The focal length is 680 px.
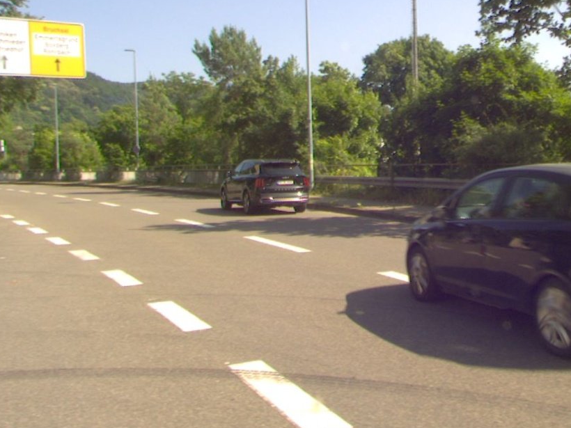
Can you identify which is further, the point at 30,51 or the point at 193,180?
the point at 193,180

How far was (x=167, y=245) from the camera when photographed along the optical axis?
13963 millimetres

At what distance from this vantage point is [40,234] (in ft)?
54.9

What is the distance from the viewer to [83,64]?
3147cm

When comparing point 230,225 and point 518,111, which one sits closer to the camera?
point 230,225

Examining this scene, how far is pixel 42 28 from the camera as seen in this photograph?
1207 inches

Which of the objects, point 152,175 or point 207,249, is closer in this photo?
point 207,249

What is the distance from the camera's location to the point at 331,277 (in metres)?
9.37

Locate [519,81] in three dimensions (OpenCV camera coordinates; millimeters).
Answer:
(7575, -4135, 21189)

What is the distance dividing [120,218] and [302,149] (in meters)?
13.0

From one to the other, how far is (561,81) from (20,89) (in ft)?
84.5

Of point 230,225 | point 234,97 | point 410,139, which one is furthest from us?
point 234,97

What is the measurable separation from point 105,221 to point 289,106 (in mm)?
14859

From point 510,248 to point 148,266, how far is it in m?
6.71

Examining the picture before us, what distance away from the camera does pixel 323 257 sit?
1146 cm

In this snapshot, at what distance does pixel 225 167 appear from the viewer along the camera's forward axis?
1823 inches

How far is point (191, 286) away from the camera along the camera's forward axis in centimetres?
917

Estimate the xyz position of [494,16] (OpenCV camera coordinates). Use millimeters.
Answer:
(5378, -4914, 16817)

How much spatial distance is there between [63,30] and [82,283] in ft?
78.4

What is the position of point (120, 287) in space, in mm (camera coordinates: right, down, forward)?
(-1976, 860, 9110)

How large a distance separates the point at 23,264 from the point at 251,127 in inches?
919

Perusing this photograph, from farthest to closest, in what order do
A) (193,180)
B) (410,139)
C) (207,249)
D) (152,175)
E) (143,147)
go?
(143,147), (152,175), (193,180), (410,139), (207,249)

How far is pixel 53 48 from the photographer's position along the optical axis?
3089 cm
